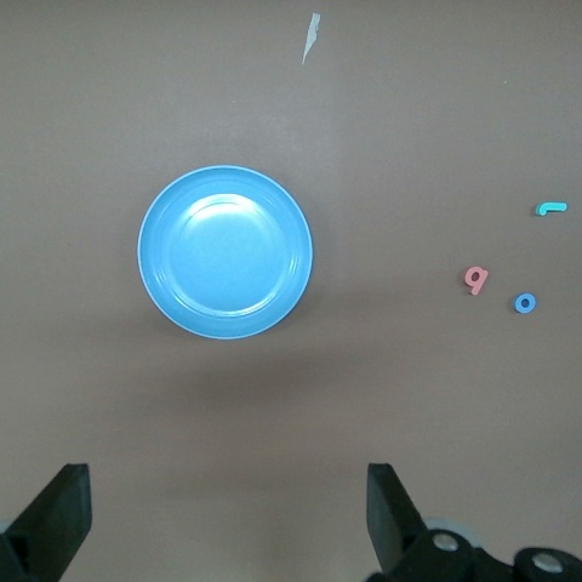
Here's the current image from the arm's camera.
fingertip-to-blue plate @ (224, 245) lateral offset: 0.03 meters to the left
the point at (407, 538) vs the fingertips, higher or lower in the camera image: Lower
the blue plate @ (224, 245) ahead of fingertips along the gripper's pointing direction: 0.39 meters
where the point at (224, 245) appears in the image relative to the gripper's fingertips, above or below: Above
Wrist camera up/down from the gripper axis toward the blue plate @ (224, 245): Up
